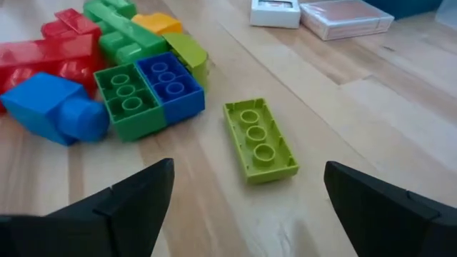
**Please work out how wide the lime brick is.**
0.032 metres.

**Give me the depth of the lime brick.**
0.152 metres.

